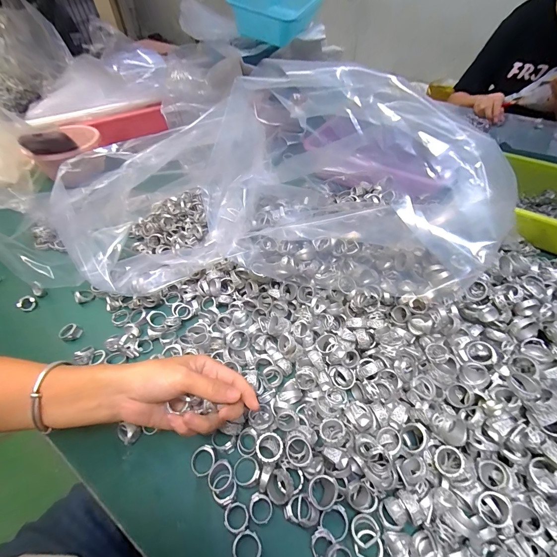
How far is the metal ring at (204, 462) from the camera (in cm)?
29.9
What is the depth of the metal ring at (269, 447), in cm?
29.2
